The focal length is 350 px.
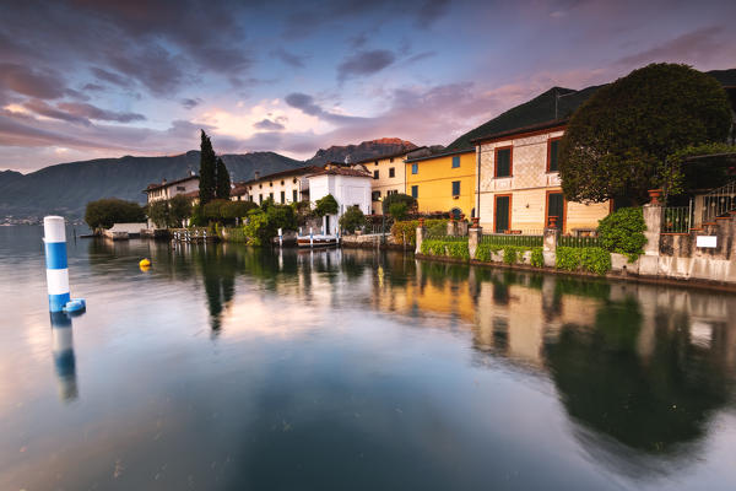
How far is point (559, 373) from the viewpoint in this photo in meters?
6.06

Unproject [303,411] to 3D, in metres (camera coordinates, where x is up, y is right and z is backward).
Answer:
(-2.38, -0.92, -4.97)

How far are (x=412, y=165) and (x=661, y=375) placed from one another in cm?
3569

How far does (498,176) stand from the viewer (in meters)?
26.4

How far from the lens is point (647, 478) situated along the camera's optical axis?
11.9ft

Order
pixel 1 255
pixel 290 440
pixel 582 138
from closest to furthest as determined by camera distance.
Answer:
pixel 290 440 → pixel 582 138 → pixel 1 255

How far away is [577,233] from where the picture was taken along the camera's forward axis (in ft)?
63.2

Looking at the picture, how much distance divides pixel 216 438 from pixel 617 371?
6.56 meters

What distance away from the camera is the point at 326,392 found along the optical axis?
5.50 m

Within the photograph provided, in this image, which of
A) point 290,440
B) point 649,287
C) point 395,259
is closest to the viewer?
point 290,440

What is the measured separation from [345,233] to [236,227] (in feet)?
61.6

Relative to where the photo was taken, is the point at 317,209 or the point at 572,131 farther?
the point at 317,209

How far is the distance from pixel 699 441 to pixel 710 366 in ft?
9.83

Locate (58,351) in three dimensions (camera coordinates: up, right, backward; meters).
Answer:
(-2.29, -6.69, -7.50)

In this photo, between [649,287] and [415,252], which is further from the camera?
[415,252]

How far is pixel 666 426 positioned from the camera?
4.50 metres

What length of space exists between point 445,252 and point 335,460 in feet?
64.9

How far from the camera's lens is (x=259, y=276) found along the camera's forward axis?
18.3 metres

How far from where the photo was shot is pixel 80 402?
537 cm

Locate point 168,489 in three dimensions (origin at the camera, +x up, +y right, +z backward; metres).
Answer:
(-2.50, -2.05, -3.57)

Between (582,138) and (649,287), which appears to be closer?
(649,287)

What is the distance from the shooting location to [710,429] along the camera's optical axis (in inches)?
177

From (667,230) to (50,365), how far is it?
65.8 ft
